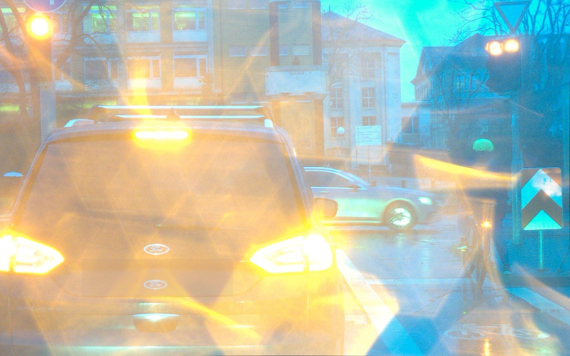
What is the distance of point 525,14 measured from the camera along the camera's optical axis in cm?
1539

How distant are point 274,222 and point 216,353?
2.15 ft

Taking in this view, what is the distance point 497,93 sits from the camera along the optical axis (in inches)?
489

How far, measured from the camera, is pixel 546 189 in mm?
12358

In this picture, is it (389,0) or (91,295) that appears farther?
(389,0)

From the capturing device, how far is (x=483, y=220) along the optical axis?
12.5 meters

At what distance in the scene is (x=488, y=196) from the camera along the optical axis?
12510 mm

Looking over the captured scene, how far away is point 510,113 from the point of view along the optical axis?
40.9 feet

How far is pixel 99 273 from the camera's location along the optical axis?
4.70 m

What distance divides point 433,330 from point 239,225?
324 inches

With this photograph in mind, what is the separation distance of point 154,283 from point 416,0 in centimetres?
1161

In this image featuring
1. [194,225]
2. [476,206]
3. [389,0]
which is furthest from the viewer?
[389,0]

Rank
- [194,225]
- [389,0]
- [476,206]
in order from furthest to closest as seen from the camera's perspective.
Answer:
[389,0]
[476,206]
[194,225]

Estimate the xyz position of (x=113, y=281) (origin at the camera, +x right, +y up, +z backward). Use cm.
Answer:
(-79, -50, -474)

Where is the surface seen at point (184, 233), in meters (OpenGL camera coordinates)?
(-0.46, -0.27, -4.72)

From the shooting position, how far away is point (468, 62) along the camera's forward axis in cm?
1258

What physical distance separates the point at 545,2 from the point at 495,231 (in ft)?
16.7

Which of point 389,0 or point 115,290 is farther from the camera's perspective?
point 389,0

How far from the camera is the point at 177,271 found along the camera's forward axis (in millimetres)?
4736

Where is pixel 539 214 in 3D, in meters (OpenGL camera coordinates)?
(3.12, -0.49, -12.39)

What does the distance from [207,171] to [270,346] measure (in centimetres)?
87

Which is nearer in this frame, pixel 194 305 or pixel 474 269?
pixel 194 305

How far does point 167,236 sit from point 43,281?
62 centimetres
